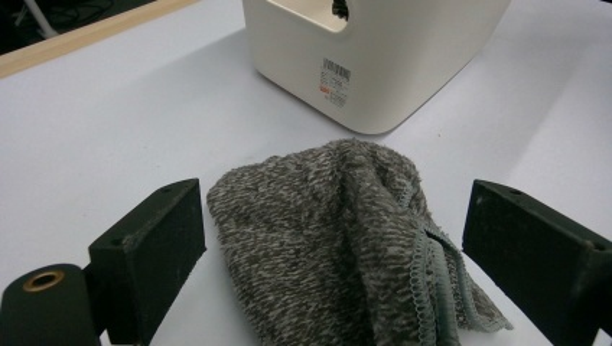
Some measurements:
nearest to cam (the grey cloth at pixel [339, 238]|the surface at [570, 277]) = surface at [570, 277]
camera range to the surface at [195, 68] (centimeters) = 32.7
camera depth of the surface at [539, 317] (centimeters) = 7.5
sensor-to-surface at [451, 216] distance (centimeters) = 22.6
